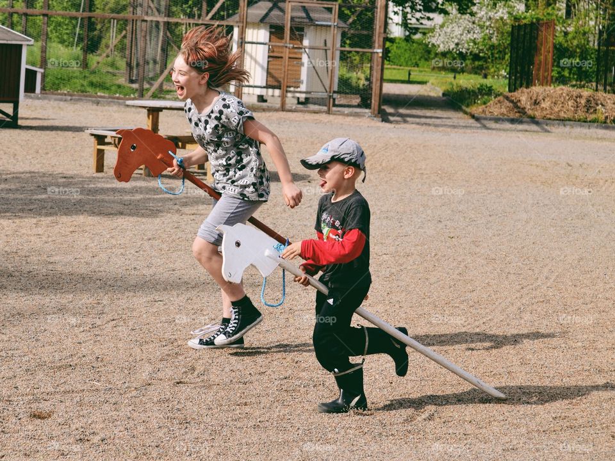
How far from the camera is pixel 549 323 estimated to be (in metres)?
5.67

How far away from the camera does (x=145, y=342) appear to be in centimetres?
491

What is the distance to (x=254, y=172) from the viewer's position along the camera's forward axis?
4691 millimetres

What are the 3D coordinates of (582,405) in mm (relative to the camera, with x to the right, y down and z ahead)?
(1332, 848, 4211)

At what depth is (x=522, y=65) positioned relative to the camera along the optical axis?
24328 mm

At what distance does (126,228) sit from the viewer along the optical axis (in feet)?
26.3

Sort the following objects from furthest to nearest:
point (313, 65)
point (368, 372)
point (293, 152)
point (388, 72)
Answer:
point (388, 72)
point (313, 65)
point (293, 152)
point (368, 372)

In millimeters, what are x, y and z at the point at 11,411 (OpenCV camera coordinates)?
(-1301, 795, 3820)

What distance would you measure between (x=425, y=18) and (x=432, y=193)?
56.5ft

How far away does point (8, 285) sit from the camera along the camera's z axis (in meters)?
5.93

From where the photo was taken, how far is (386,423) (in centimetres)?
390

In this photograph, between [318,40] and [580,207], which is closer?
[580,207]

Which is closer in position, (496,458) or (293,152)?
(496,458)

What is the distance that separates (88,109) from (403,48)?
119 ft

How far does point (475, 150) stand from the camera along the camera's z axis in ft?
52.8

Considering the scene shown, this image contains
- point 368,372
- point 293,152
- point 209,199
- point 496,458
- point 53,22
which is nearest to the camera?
point 496,458

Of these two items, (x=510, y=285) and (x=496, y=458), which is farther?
(x=510, y=285)

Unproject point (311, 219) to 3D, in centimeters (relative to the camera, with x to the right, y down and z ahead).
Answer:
(4, -12, 895)

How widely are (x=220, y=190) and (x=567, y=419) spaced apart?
2139 mm

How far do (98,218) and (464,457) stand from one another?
5.73 metres

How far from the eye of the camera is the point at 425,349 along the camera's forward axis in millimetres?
4172

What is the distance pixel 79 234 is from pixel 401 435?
187 inches

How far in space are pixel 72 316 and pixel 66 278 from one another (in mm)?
988
